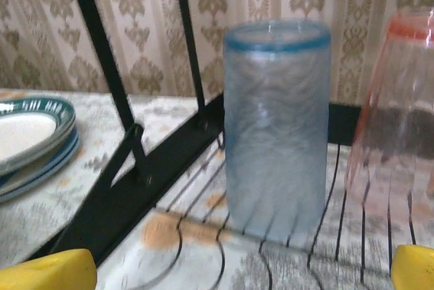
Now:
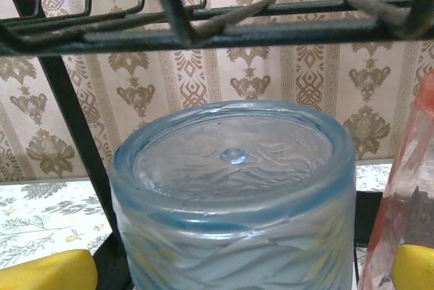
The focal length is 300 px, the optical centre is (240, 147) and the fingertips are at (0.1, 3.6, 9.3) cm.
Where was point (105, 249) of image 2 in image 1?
[189, 124]
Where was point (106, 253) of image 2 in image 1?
[190, 126]
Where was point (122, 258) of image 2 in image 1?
[200, 130]
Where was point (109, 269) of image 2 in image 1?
[191, 138]
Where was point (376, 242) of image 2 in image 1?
[356, 137]
